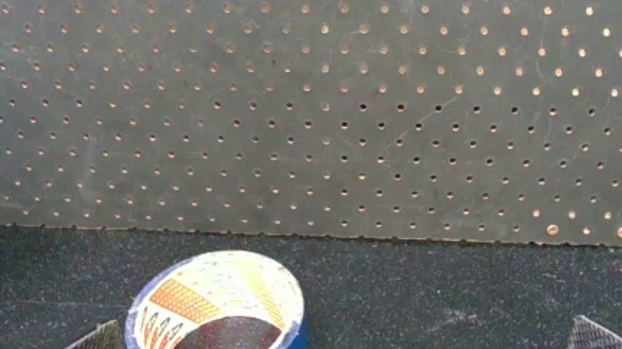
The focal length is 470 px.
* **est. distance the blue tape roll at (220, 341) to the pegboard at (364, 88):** 19 cm
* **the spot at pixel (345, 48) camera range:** 31 cm
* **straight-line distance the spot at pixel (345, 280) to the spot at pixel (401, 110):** 12 cm
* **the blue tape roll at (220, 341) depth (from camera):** 29 cm
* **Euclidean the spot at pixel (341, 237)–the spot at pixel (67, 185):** 22 cm
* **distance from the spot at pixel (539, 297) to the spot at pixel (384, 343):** 11 cm
